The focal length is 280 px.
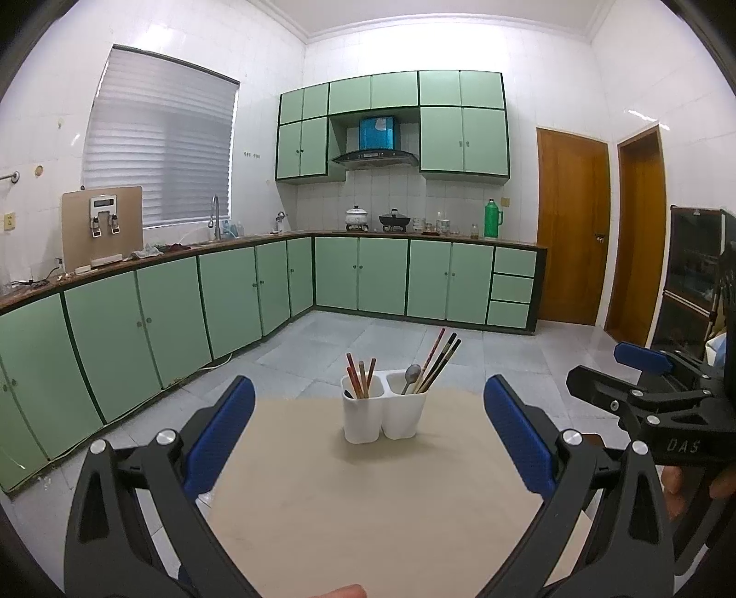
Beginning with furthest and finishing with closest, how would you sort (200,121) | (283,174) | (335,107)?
(283,174) → (335,107) → (200,121)

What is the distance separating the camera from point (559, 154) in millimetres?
2100

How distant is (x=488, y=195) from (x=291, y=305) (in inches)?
85.24

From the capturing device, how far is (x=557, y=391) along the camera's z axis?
137.7 centimetres

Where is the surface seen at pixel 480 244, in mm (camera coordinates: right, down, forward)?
(904, -467, 2159)

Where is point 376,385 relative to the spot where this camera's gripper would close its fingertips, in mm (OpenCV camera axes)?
(12, 114, 360)

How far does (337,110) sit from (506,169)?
169.0cm

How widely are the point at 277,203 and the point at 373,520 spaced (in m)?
3.049

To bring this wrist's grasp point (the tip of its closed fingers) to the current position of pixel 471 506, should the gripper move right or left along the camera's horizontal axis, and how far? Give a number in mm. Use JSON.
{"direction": "right", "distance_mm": 157}

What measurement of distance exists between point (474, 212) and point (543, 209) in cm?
73.0

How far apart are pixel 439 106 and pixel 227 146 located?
191.6 centimetres

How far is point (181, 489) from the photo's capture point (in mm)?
52

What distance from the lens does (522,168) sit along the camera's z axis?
2292 mm

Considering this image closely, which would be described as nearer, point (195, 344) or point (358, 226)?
point (195, 344)

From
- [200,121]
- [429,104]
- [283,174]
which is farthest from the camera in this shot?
[283,174]

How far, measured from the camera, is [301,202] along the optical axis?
10.399ft

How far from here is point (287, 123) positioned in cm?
251.0

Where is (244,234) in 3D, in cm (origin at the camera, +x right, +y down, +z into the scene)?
(-117.6, -62.6, 241.8)

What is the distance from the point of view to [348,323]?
99.60 inches

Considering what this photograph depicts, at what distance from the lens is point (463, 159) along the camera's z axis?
209.5 cm

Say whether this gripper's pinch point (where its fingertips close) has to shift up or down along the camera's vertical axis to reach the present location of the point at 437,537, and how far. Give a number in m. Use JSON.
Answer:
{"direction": "down", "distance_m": 0.295}

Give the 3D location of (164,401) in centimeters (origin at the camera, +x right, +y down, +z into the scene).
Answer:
(-114.4, 55.7, 119.9)

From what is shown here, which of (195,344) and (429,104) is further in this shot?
(429,104)

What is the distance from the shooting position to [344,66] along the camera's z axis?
2498mm

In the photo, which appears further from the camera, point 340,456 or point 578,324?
point 578,324

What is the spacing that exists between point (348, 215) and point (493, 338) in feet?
5.783

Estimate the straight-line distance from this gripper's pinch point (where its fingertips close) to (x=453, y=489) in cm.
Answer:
38.5
